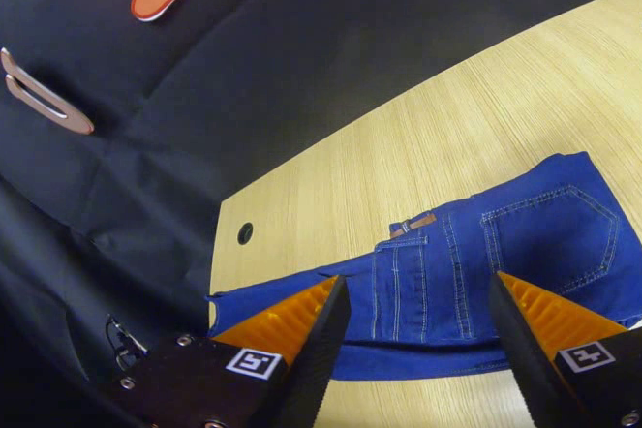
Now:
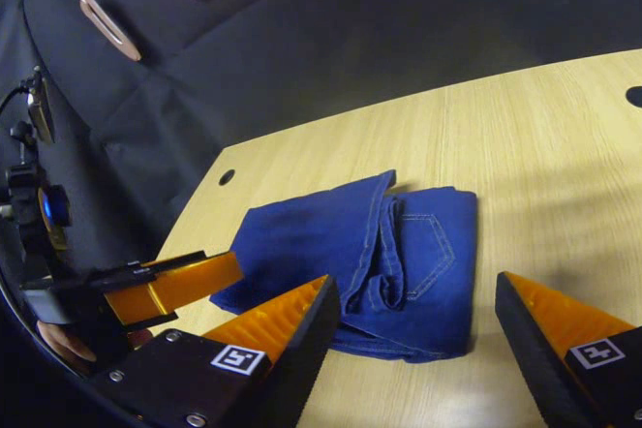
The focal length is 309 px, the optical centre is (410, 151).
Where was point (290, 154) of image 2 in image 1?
[317, 182]
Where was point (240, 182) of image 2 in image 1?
[266, 232]
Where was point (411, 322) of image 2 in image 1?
[621, 292]
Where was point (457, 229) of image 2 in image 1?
[600, 192]
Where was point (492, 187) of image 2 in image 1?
[592, 143]
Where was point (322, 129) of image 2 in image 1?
[341, 143]
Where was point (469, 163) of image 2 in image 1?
[547, 128]
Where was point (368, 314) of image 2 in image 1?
hidden
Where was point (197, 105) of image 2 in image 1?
[178, 161]
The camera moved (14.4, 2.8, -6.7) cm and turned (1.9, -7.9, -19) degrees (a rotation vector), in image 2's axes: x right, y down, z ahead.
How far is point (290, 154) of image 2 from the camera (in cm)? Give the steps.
Match in image 1: (317, 182)
Lens distortion: too large to triangulate
Depth ~ 60.8 cm
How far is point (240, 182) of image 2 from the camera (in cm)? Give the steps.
Match in image 1: (266, 232)
Lens distortion: too large to triangulate
Depth ~ 61.2 cm
